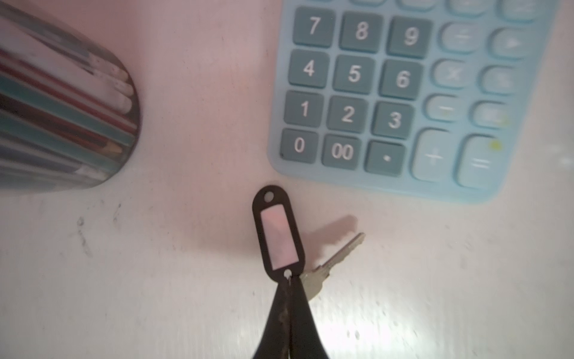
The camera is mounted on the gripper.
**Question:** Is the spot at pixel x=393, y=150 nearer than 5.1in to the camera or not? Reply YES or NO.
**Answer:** YES

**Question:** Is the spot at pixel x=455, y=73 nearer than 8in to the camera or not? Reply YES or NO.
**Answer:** YES

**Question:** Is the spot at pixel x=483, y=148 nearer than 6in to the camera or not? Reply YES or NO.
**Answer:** YES

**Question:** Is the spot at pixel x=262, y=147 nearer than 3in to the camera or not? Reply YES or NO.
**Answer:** NO

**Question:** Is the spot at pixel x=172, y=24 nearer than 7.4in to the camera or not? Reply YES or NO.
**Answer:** YES

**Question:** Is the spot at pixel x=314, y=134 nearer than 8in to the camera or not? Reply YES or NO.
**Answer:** YES

